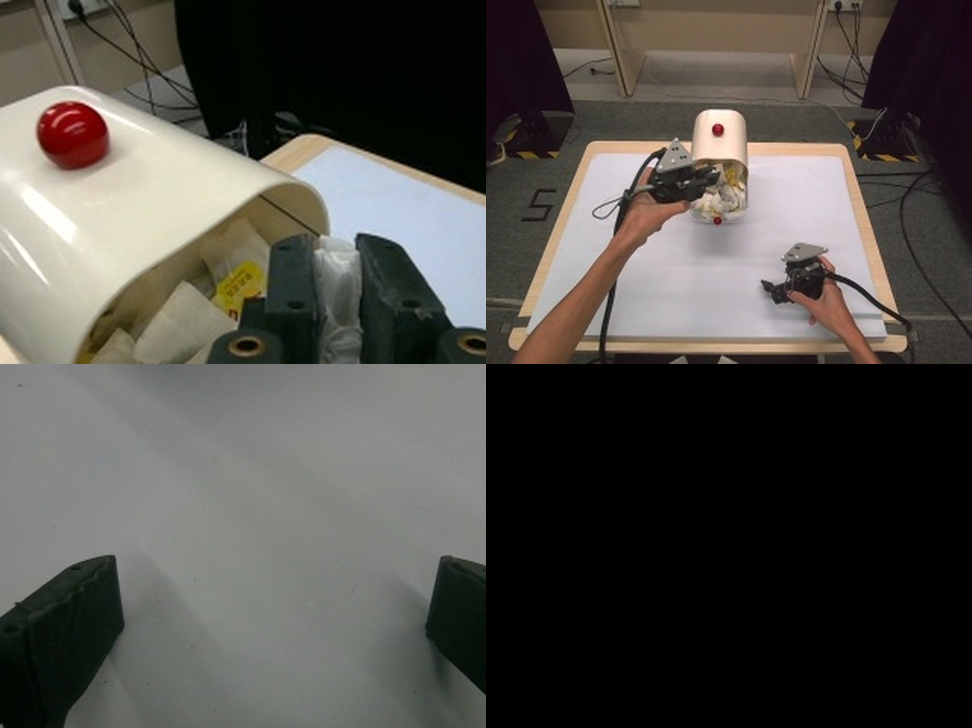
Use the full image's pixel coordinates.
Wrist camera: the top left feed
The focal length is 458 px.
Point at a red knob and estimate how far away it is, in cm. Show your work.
Position in the image: (72, 135)
Opposite edges: (72, 102), (72, 169)
Size in the image = 169 - 102 = 67 px
True size: about 2.5 cm
Depth = focal length * true size / size in the image = 458 * 2.5 / 67 = 17.1 cm
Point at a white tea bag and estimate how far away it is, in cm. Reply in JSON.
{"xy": [337, 304], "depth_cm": 10.1}
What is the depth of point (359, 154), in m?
0.567
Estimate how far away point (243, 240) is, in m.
0.234
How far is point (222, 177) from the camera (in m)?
0.166
